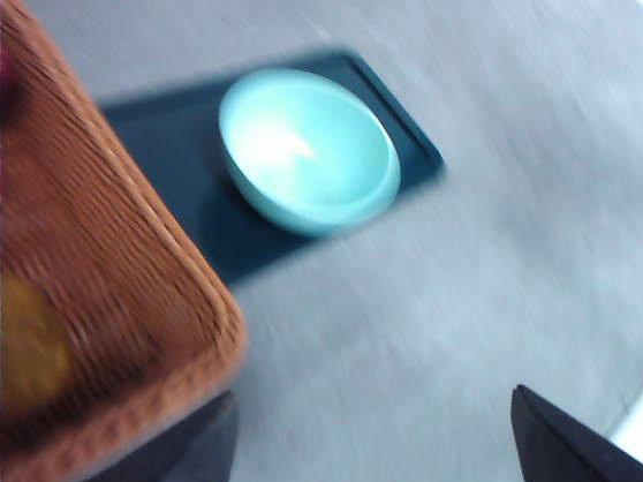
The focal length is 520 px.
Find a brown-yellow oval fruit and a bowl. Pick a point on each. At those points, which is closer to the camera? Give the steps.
Brown-yellow oval fruit: pixel (35, 354), depth ≈ 23.7 cm
Bowl: pixel (311, 156), depth ≈ 41.6 cm
Compare the depths: 23.7 < 41.6
Answer: brown-yellow oval fruit
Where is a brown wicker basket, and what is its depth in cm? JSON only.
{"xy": [154, 323], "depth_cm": 30.0}
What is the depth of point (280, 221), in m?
0.359
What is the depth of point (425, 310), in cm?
40.2
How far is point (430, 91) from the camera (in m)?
0.527
